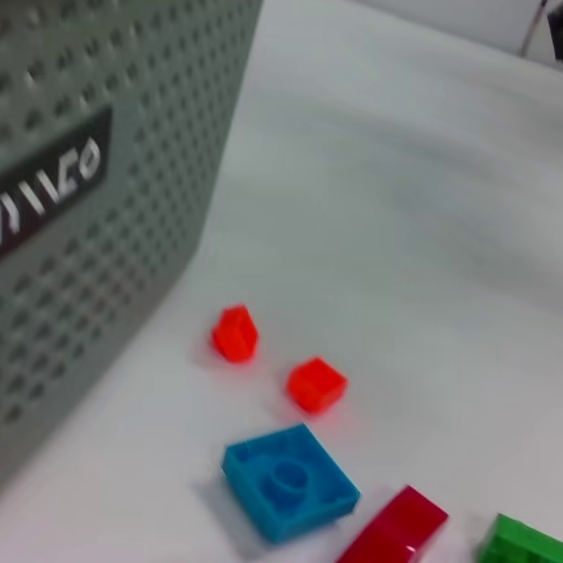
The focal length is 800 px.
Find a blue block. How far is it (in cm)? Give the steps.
Pixel: (289, 484)
Edges: (268, 436), (314, 528)
Apparent size = sqrt((314 - 268)^2 + (528 - 436)^2) = 103 px
Real size ≈ 3.2 cm
Depth = focal length * real size / apparent size = 800 * 3.2 / 103 = 24.9 cm
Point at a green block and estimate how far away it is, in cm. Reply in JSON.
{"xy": [513, 542], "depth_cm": 24.3}
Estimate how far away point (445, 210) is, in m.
0.454
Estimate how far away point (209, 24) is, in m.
0.235
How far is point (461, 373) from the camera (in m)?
0.330
